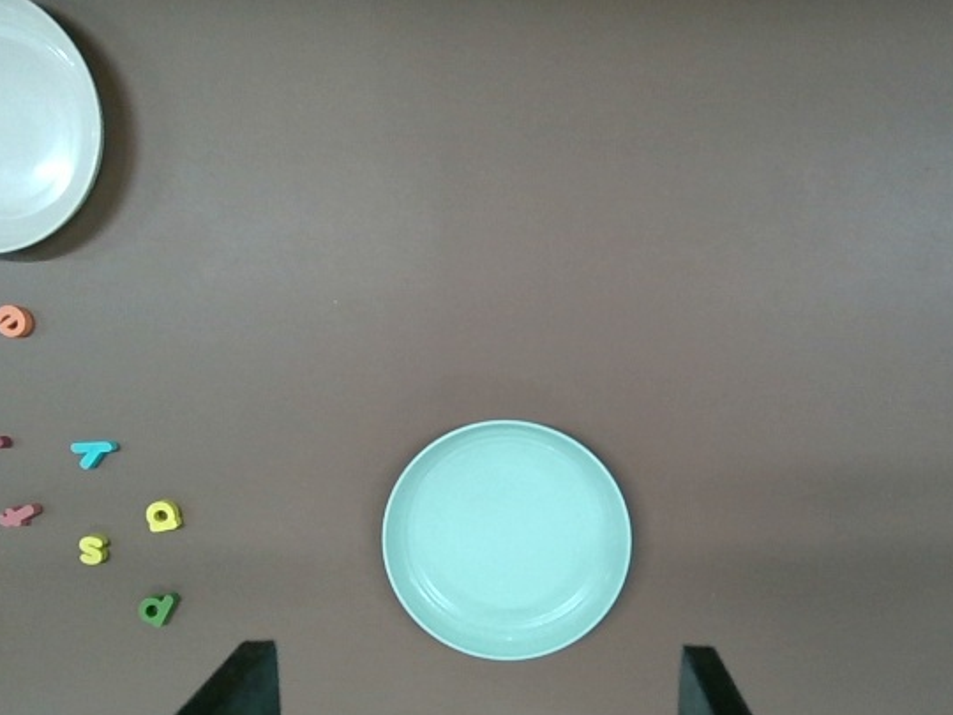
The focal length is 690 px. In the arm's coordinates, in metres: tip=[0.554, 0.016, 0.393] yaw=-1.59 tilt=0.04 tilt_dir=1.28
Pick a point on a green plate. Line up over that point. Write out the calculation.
Green plate: at (507, 539)
Going straight down, the gripper lands at: (533, 437)
Offset right in the image ≈ -0.022 m
Offset up in the image ≈ -0.085 m
Image right, in the arm's axes = (cos(yaw), sin(yaw)) = (cos(-1.59), sin(-1.59)) = (-0.019, -1.000)
Image up, in the arm's axes = (-sin(yaw), cos(yaw)) = (1.000, -0.019)
Move = offset right × image right + offset up × image up = -0.022 × (-0.019, -1.000) + (-0.085) × (1.000, -0.019) = (-0.085, 0.024) m
Goal = tip + move = (0.554, 0.016) + (-0.085, 0.024) = (0.469, 0.040) m
Length of the move = √((-0.085)² + 0.024²) = 0.088 m
Lined up before the move (within 0.02 m)? 0.088 ≥ 0.02, so no
